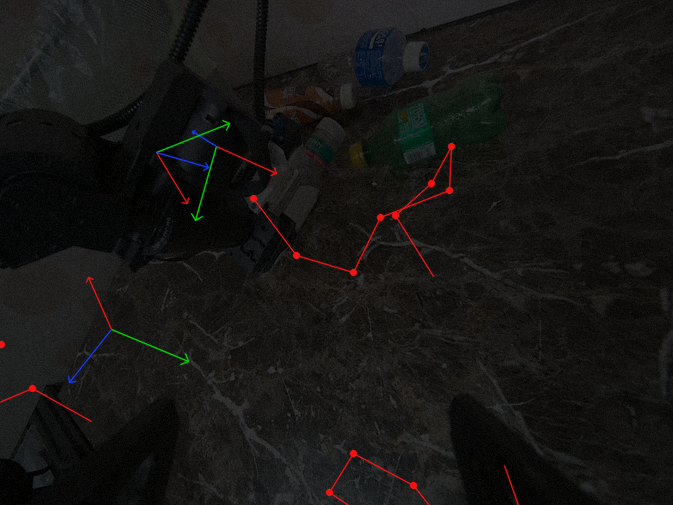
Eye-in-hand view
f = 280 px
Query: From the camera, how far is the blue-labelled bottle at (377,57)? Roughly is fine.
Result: 371 mm
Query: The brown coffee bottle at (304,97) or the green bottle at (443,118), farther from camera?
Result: the brown coffee bottle
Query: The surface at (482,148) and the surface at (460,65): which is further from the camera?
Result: the surface at (460,65)
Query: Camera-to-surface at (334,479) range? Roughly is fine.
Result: 267 mm
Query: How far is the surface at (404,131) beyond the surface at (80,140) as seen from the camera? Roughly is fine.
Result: 146 mm
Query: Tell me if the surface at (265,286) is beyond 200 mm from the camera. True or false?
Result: true
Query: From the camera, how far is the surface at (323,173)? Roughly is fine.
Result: 417 mm
